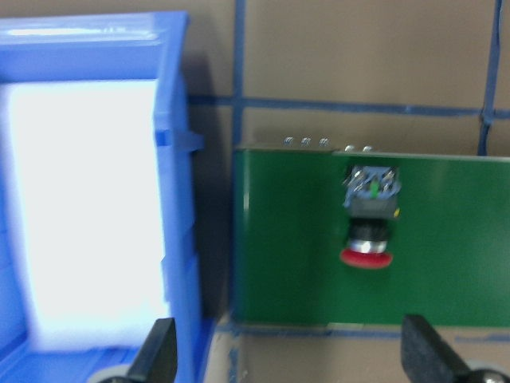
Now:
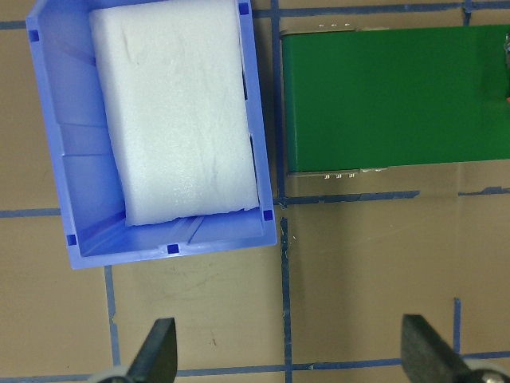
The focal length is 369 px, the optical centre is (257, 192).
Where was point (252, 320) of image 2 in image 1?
out of view
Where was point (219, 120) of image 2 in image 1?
[154, 237]
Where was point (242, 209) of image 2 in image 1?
hidden
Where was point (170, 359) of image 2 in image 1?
on the gripper
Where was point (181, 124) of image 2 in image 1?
[105, 238]
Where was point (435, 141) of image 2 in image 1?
[426, 300]
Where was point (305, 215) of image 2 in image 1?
[261, 348]
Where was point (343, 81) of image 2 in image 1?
[311, 215]
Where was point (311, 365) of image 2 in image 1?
out of view
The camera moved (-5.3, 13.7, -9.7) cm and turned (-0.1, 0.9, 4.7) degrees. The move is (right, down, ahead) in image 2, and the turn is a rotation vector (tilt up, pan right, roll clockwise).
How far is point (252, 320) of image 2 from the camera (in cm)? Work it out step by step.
In image 1: out of view, so can't triangulate
Depth by eye ≈ 51.2 cm
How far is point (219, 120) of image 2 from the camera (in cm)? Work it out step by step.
In image 1: (154, 237)
Lens distortion: small
Corrected for the turn = (154, 237) rotated by (0.1, -0.9, -4.7) degrees = (152, 245)
Parallax in y = 245 - 120 = 125 px
Pixels from centre = 245 - 192 = 53 px
Depth = (focal length · move down - pixels from centre · move ahead) / parallax = (369 · 13.7 - 53 · (-9.7)) / 125 = (5055.3 - (-514.1)) / 125 = 5569.4 / 125 = 44.6 cm
